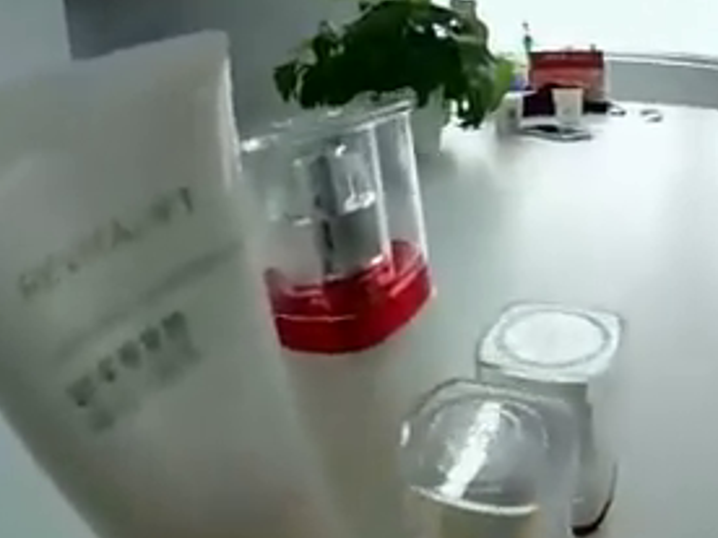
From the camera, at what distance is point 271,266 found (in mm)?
122

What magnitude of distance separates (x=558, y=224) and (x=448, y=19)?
0.500m

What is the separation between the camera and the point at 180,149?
8.6 cm

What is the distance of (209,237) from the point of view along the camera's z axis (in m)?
0.090

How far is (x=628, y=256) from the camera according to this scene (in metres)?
0.429

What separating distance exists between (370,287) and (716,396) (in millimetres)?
231

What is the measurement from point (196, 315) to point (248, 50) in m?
2.963

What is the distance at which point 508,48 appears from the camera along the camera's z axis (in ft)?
7.293

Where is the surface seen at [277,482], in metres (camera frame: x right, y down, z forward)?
(-0.017, 0.040, 0.100)

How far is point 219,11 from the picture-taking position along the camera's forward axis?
2.727 m

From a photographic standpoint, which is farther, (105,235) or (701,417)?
(701,417)

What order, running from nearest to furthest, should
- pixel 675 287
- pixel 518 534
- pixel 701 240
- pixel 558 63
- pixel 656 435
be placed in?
pixel 518 534 → pixel 656 435 → pixel 675 287 → pixel 701 240 → pixel 558 63

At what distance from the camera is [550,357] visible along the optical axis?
9.8cm

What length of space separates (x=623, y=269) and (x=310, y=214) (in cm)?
36.4

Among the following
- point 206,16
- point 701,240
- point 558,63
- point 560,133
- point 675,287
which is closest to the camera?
point 675,287

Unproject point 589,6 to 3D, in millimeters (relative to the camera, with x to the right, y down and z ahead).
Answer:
(870, -1156, 1978)

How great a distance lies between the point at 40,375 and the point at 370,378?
0.237 ft

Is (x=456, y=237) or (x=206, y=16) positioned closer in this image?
(x=456, y=237)

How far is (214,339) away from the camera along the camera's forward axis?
91mm

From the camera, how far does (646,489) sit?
0.198 meters

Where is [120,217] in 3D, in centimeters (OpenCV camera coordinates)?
(-3.6, -0.9, 7.8)

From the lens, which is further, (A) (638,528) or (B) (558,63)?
(B) (558,63)

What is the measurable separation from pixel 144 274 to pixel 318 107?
2.959ft
